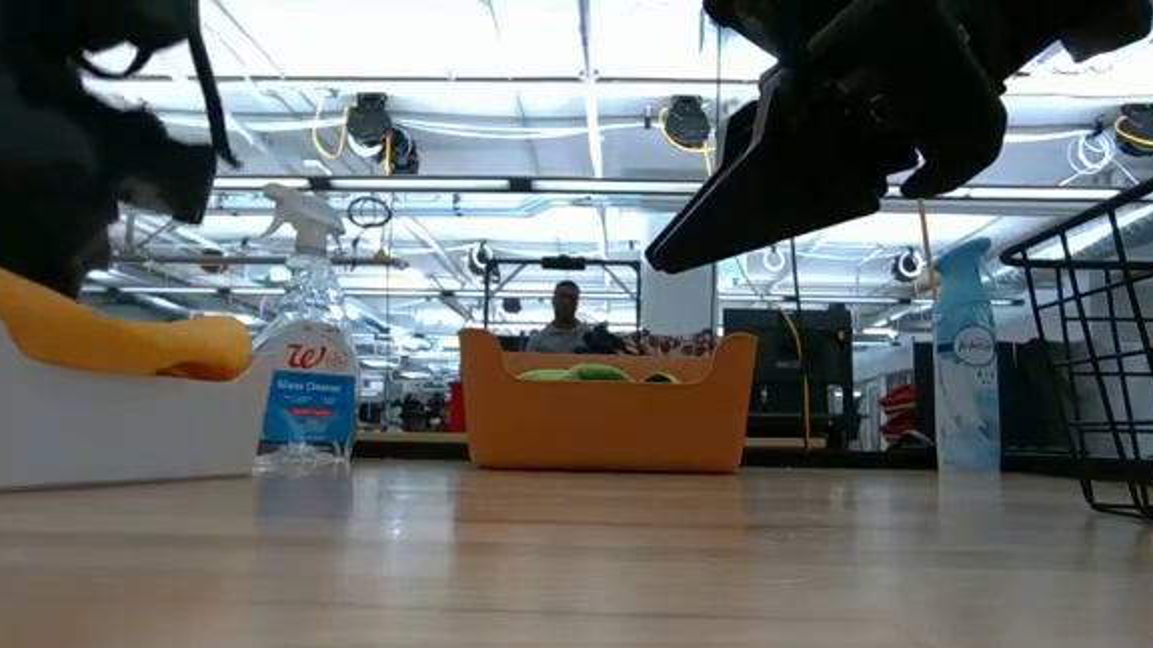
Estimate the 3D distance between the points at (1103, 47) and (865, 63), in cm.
16.7
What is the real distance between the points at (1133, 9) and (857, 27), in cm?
16.2
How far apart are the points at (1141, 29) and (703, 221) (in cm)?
18.9
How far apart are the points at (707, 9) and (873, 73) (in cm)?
12.5
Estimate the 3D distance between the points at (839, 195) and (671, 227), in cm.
8.4
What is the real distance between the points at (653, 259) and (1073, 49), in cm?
20.4
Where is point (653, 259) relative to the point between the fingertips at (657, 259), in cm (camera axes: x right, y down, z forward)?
0.0, -0.3, 2.1
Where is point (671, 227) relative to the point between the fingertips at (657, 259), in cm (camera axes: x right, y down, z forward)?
0.8, -1.8, 1.9
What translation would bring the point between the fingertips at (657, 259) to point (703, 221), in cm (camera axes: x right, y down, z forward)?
1.5, -0.9, -3.2
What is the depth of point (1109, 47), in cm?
27.0
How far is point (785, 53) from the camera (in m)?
0.283
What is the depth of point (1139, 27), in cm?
25.6
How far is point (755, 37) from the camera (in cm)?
28.6
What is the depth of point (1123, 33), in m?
0.260
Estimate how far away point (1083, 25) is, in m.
0.273
